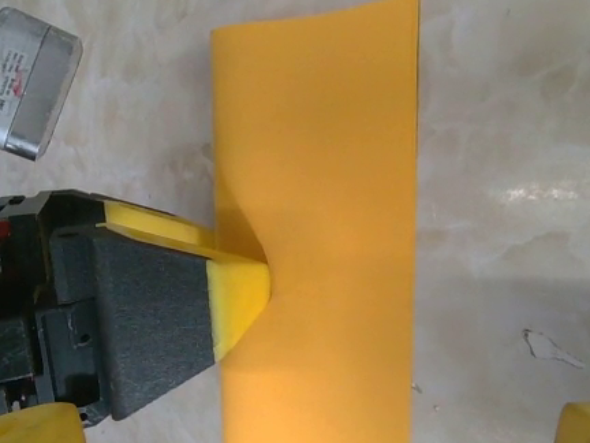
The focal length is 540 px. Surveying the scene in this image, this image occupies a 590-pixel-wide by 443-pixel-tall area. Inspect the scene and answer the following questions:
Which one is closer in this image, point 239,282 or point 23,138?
point 23,138

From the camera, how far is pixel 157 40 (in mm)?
291

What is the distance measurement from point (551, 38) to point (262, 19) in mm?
122

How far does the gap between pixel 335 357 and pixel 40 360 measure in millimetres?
99

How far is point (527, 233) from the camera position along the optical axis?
138 mm

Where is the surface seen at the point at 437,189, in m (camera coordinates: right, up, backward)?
(0.043, 0.010, -0.159)

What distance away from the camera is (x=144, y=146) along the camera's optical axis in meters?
0.316

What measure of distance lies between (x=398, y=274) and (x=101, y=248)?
0.092 metres

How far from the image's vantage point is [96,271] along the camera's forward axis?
161mm

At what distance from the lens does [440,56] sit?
15.4cm

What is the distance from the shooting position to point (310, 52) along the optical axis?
0.197 meters

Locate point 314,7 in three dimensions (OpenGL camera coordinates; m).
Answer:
(0.007, 0.077, -0.194)

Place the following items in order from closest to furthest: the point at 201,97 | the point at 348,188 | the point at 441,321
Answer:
1. the point at 441,321
2. the point at 348,188
3. the point at 201,97

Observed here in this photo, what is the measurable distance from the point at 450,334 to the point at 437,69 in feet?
0.259

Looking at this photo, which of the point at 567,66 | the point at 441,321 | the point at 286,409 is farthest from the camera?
the point at 286,409

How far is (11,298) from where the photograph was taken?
0.168 metres

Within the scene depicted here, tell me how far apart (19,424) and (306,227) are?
133mm

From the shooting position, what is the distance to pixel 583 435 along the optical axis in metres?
0.083

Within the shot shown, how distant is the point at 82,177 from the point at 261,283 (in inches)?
10.01

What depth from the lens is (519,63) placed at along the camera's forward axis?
136 millimetres

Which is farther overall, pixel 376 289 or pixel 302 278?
pixel 302 278

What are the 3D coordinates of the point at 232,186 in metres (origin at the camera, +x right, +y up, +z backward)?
(-0.026, 0.015, -0.230)
